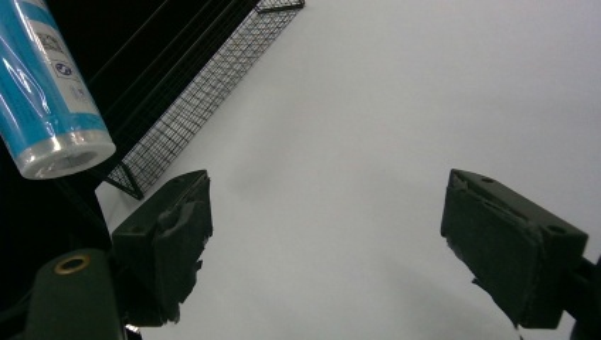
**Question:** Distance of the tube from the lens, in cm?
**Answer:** 20.1

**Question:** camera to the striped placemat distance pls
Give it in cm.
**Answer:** Can't see any striped placemat

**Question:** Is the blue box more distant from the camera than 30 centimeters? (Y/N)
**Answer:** Not in the image

